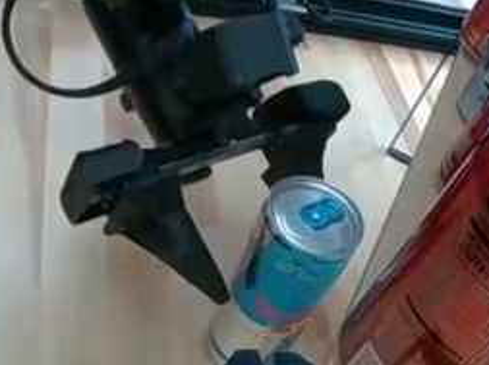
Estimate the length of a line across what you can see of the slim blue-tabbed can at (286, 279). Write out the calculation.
Actual size ≈ 4.6 cm
Opposite edges: (242, 257), (321, 297)
Apparent size = √((321 - 242)² + (297 - 257)²) = 89 px
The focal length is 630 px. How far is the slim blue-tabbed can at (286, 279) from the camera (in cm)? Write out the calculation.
Depth = focal length × actual size / apparent size = 630 × 4.6 / 89 = 32.6 cm
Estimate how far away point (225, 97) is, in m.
0.339
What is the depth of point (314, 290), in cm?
32.5
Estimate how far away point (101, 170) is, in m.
0.313
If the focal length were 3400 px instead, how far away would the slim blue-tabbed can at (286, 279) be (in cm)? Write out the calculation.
Depth = focal length × actual size / apparent size = 3400 × 4.6 / 89 = 175.7 cm
